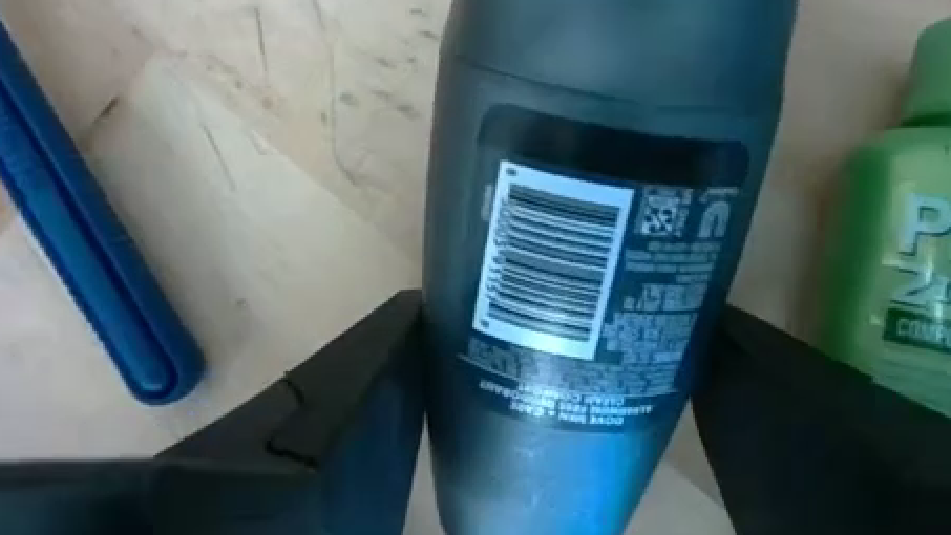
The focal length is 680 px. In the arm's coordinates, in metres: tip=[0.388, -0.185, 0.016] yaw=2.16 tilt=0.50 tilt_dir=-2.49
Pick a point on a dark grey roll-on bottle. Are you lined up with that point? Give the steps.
Dark grey roll-on bottle: at (605, 219)
Where the gripper would land: (557, 322)
Gap right in the picture: about 0.004 m
Gap up in the picture: about 0.012 m
Picture right, in the arm's axes = (cos(yaw), sin(yaw)) = (cos(2.16), sin(2.16)) = (-0.556, 0.831)
Picture up, in the arm's axes = (-sin(yaw), cos(yaw)) = (-0.831, -0.556)
Move = gap right * picture right + gap up * picture up = 0.004 * (-0.556, 0.831) + 0.012 * (-0.831, -0.556) = (-0.012, -0.003) m
Goal = tip + move = (0.388, -0.185) + (-0.012, -0.003) = (0.376, -0.188) m
Distance to move = sqrt((-0.012)^2 + (-0.003)^2) = 0.012 m
Lined up (within 0.02 m)? 0.012 < 0.02, so yes
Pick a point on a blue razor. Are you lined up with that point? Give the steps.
Blue razor: at (17, 135)
Where the gripper would land: (557, 322)
Gap right in the picture: about -0.080 m
Gap up in the picture: about 0.027 m
Picture right, in the arm's axes = (cos(yaw), sin(yaw)) = (cos(2.16), sin(2.16)) = (-0.556, 0.831)
Picture up, in the arm's axes = (-sin(yaw), cos(yaw)) = (-0.831, -0.556)
Move = gap right * picture right + gap up * picture up = -0.080 * (-0.556, 0.831) + 0.027 * (-0.831, -0.556) = (0.022, -0.081) m
Goal = tip + move = (0.388, -0.185) + (0.022, -0.081) = (0.410, -0.266) m
Distance to move = sqrt(0.022^2 + (-0.081)^2) = 0.084 m
Lined up (within 0.02 m)? 0.084 >= 0.02, so no
